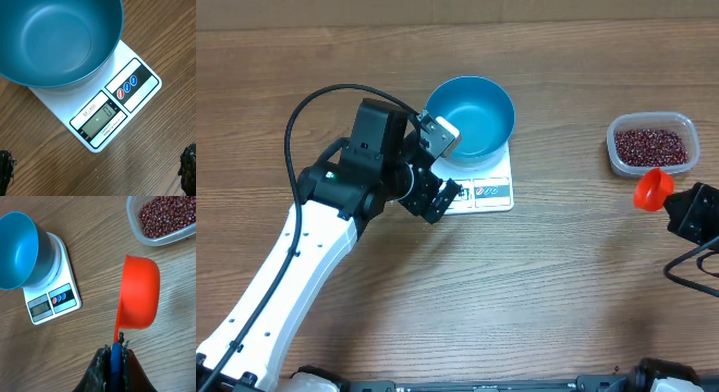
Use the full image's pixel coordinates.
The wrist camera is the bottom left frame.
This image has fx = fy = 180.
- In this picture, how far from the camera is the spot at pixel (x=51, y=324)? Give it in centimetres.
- About 46.5 cm from the camera.
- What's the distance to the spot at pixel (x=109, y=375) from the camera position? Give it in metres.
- The depth is 0.065 m.
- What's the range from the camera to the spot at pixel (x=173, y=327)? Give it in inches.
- 12.5 in from the camera.
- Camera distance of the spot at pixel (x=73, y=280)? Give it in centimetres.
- 42.1 cm or so.
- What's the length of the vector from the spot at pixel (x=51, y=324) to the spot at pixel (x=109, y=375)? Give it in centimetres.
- I'd say 42.1 cm.
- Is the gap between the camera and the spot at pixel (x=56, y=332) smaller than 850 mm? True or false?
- true
